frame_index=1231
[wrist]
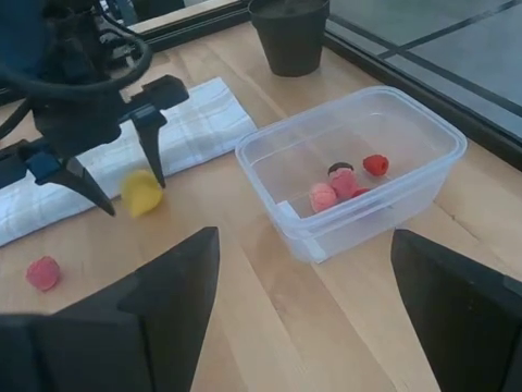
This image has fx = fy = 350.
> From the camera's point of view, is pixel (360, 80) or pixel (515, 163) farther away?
pixel (360, 80)
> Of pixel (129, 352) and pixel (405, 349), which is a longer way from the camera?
pixel (405, 349)
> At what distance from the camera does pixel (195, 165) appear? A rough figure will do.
about 44 centimetres
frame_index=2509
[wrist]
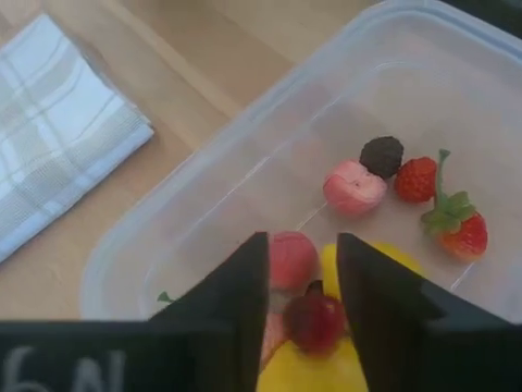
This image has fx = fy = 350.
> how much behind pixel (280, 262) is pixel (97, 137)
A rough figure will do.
about 8 centimetres
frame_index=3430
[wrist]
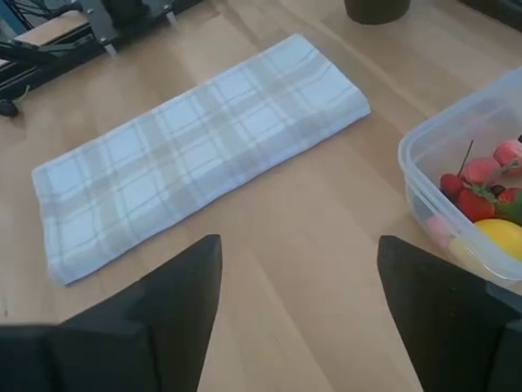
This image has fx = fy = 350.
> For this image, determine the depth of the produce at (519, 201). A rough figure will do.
about 25 centimetres
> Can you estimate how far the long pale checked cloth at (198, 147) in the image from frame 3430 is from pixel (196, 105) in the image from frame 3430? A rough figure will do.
about 7 centimetres
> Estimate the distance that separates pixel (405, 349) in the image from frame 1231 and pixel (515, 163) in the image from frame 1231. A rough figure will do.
about 24 centimetres
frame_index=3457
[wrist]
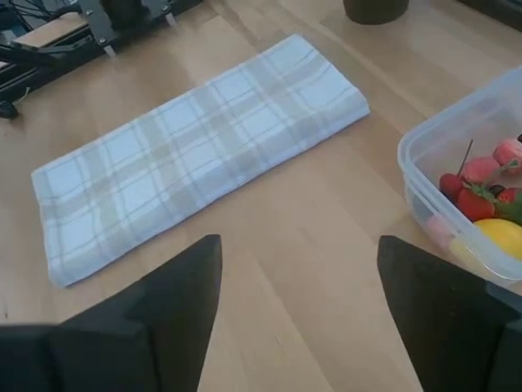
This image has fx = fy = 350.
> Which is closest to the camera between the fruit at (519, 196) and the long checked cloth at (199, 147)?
the fruit
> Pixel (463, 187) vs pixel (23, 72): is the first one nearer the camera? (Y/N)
Y
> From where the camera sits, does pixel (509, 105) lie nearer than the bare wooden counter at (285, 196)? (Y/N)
Y
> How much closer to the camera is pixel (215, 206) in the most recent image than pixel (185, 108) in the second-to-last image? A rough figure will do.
6 centimetres
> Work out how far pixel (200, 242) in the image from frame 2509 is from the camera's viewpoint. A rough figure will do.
about 21 centimetres
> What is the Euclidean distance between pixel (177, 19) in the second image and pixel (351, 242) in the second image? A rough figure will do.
about 27 centimetres
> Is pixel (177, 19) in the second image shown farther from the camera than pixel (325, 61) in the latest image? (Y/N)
N
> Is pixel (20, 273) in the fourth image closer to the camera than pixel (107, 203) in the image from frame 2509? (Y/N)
N
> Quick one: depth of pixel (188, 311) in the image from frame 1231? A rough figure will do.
about 8 centimetres
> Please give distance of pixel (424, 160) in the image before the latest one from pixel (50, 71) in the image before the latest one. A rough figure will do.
about 58 centimetres
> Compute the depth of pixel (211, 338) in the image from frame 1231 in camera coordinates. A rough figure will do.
about 29 centimetres
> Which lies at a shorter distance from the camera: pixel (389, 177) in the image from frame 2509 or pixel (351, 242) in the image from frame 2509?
pixel (351, 242) in the image from frame 2509
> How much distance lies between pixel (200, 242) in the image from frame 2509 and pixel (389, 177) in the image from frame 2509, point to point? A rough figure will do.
about 12 centimetres
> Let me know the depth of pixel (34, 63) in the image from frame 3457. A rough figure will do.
about 55 centimetres
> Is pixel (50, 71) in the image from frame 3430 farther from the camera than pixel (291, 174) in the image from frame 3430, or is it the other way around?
pixel (50, 71) in the image from frame 3430
